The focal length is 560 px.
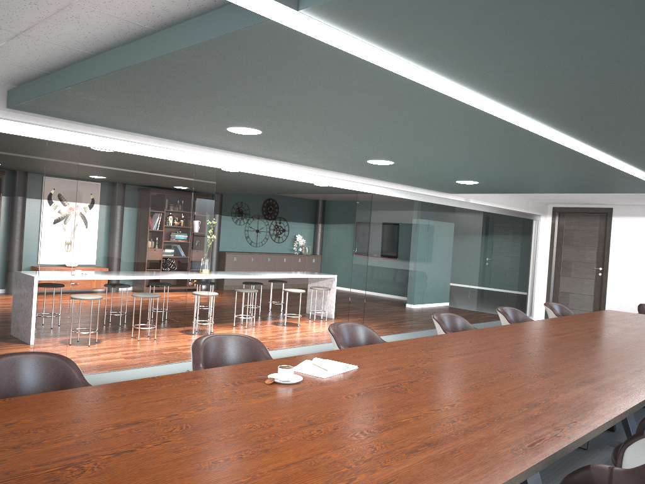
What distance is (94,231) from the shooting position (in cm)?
440

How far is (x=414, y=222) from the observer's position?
7516 mm

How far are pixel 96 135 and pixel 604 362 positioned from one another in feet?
12.7

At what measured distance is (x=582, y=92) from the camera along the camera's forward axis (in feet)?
8.17

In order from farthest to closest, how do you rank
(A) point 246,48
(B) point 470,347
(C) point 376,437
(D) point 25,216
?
(D) point 25,216 > (B) point 470,347 > (A) point 246,48 > (C) point 376,437

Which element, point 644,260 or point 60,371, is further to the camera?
point 644,260

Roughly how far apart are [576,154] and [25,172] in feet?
13.1

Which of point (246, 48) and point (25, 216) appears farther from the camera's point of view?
point (25, 216)

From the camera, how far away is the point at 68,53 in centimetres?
297

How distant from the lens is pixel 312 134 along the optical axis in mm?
3985

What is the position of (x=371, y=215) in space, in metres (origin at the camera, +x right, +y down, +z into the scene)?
(0.61, -0.33, 6.86)

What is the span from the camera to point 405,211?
737cm

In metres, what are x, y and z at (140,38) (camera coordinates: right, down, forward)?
(-0.82, -0.92, 2.52)

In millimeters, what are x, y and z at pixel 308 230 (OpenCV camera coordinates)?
(-363, -282, 14298)

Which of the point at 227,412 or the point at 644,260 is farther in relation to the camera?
the point at 644,260

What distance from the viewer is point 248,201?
12855 millimetres

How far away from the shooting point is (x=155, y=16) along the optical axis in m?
2.36

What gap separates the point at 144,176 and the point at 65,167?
644mm

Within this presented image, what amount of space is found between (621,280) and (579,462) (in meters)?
6.96

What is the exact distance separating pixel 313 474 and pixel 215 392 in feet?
2.48

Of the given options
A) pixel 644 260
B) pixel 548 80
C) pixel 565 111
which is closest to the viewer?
pixel 548 80

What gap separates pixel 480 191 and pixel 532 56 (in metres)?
5.41

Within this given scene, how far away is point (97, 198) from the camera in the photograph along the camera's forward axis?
14.4 ft
